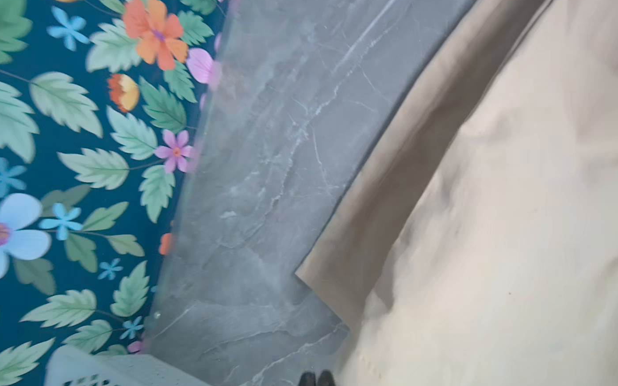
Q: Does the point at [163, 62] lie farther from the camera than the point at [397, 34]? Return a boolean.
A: true
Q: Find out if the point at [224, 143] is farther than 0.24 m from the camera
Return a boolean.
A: true
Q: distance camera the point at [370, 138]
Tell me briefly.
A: Looks like 0.328 m.
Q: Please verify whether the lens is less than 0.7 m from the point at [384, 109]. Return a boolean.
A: true
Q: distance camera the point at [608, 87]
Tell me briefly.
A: 0.222 m, roughly.
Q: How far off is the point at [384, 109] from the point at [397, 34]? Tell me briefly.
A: Roughly 0.078 m.
